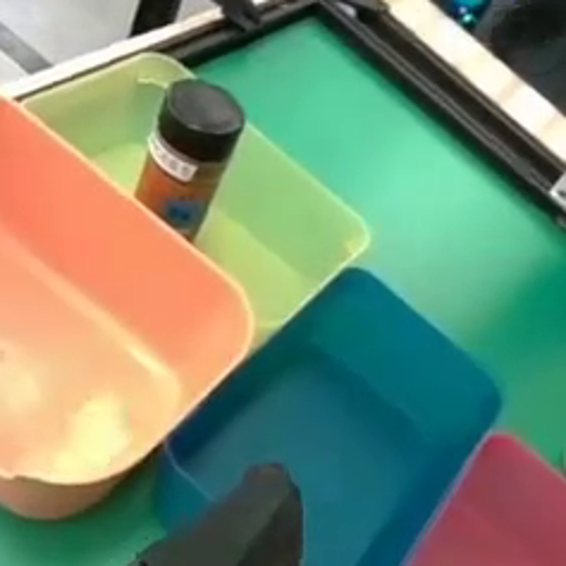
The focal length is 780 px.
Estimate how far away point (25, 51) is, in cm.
172.6
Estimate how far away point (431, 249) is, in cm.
62.3
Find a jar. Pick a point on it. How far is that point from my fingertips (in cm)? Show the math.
Where the fingertips would meet: at (455, 502), depth ≈ 11.0 cm
Jar: at (199, 122), depth ≈ 41.2 cm
Ahead = object depth − fingertip depth = 41.2 − 11.0 = 30.2 cm
Right of the fingertips ≈ -10.9 cm
Down from the fingertips ≈ -14.9 cm
Distance = √(ahead² + right² + down²) = √(30.2² + (-10.9)² + (-14.9)²) = 35.4 cm
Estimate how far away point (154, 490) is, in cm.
38.2
